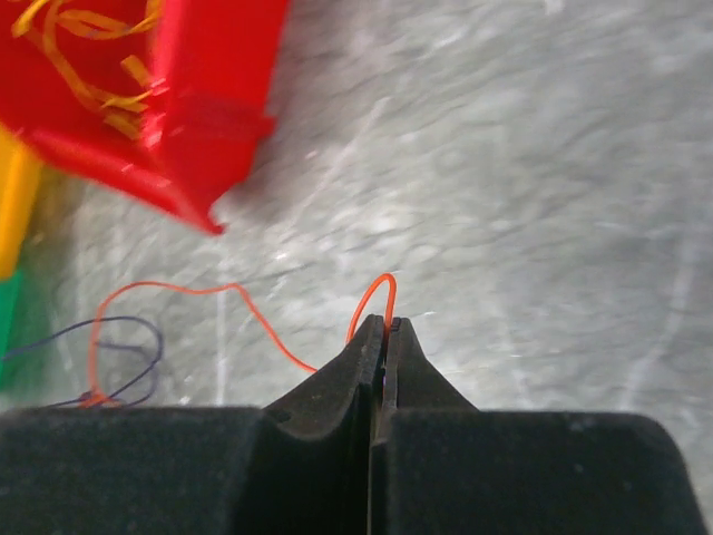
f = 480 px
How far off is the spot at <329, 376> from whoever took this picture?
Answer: 9.6 cm
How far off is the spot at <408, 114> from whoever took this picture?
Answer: 22.7 cm
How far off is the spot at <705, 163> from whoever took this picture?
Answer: 18.3 cm
